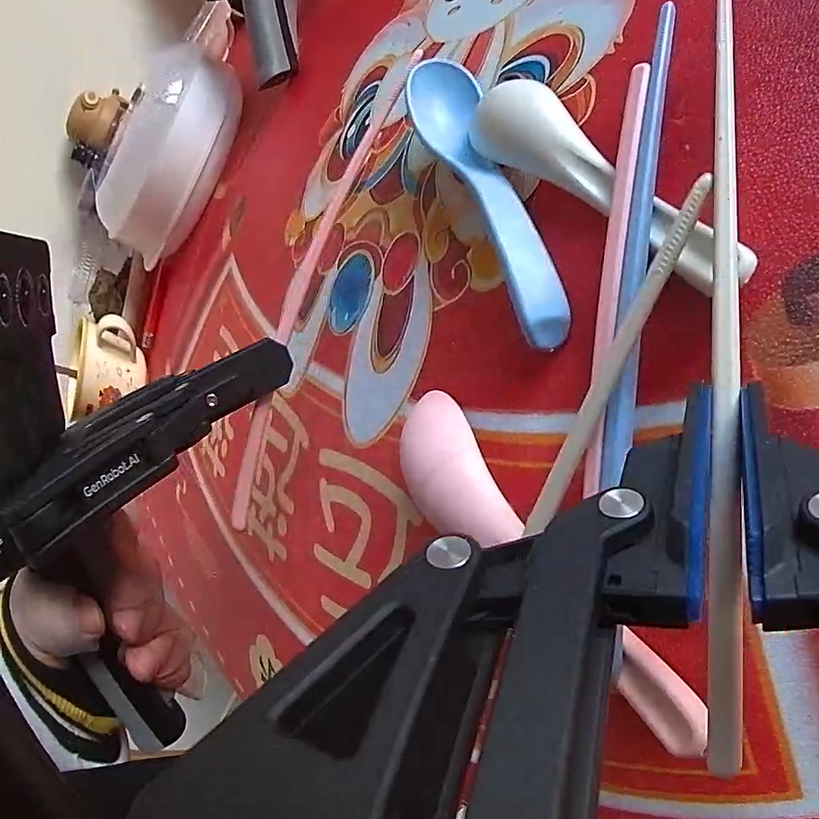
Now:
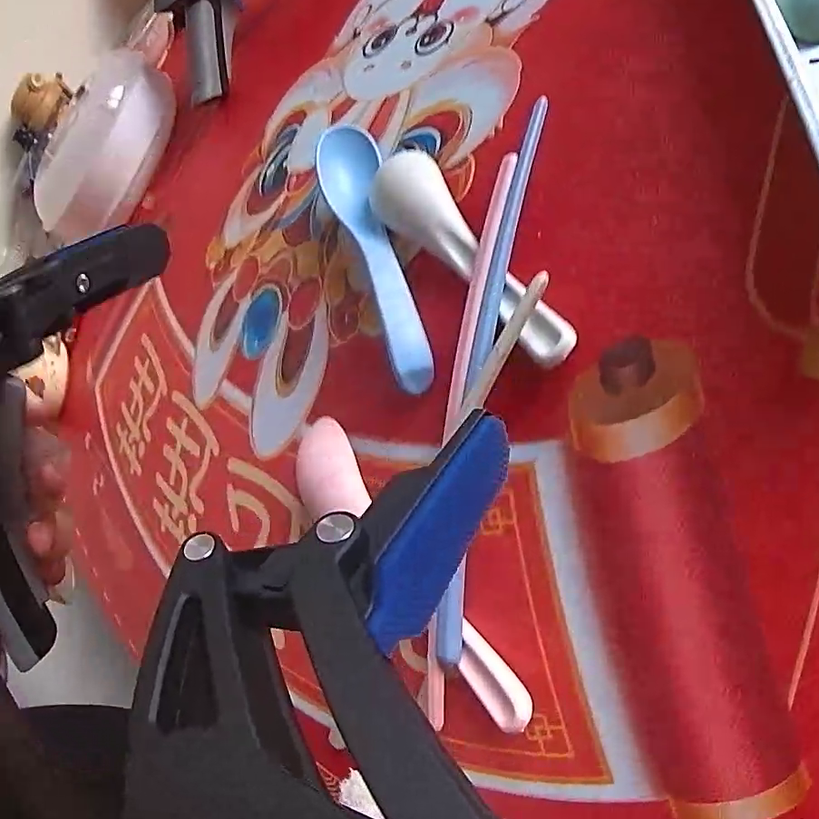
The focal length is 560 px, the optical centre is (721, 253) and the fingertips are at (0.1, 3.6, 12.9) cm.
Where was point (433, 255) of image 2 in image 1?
[557, 186]
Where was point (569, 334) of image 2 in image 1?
[746, 254]
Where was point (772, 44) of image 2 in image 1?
out of view
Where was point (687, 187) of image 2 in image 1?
out of view
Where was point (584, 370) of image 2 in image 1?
[763, 301]
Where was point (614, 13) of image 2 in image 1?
out of view
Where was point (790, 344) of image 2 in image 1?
out of view
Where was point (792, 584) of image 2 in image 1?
out of view
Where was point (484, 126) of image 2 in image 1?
[601, 43]
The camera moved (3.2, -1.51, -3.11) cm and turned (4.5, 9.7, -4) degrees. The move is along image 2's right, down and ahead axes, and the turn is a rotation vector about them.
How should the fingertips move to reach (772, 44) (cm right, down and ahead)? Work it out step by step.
Match in image 1: out of view, so can't triangulate
Estimated depth: about 19.2 cm
Right of the camera: about 1.8 cm
Down from the camera: about -7.5 cm
From the fingertips = (right, down, depth) - fingertips = (1.8, -7.5, 19.2) - (0.1, 3.6, 12.9) = (1.7, -11.1, 6.3) cm
Between the fingers? no
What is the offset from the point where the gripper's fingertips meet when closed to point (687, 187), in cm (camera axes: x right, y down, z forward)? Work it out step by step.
Match in image 1: out of view, so can't triangulate
Estimated depth: about 21.7 cm
Right of the camera = (x - centre x) * depth / focal length = (687 - 721) * 21.7 / 560 = -1.3 cm
Down from the camera = (y - centre y) * depth / focal length = (187 - 253) * 21.7 / 560 = -2.6 cm
From the fingertips = (right, down, depth) - fingertips = (-1.3, -2.6, 21.7) - (0.1, 3.6, 12.9) = (-1.4, -6.2, 8.8) cm
Between the fingers? no
